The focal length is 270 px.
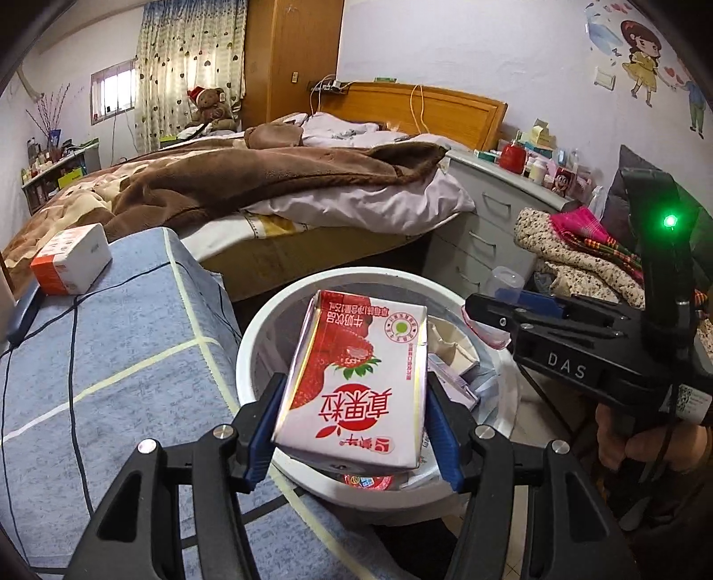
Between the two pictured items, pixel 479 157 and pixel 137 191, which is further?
pixel 479 157

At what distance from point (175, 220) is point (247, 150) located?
0.25 metres

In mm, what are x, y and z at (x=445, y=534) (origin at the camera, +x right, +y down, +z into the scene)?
(117, 284, 245)

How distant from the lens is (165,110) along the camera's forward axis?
4.731 feet

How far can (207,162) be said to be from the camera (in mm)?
532

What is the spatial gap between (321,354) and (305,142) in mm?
985

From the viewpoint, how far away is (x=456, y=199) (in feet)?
2.36

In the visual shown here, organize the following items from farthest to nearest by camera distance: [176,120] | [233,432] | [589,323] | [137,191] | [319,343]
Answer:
[176,120] > [137,191] > [589,323] > [319,343] > [233,432]

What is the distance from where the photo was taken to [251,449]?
0.07 meters

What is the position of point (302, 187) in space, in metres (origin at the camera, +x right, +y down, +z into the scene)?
(-0.119, -0.289, 0.604)

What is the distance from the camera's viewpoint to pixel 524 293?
0.17m

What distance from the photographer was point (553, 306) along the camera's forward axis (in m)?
0.15

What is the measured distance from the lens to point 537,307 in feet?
0.53

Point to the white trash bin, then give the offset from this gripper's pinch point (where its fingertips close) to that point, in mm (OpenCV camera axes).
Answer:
[250, 348], offset (-80, -3, 74)

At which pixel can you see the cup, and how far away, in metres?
(504, 283), 0.162 metres

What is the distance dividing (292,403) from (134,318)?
24.7cm

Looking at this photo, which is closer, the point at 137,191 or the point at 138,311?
the point at 138,311

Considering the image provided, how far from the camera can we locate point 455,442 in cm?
7.2

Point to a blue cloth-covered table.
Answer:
(112, 357)

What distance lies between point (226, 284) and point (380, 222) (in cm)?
41.5
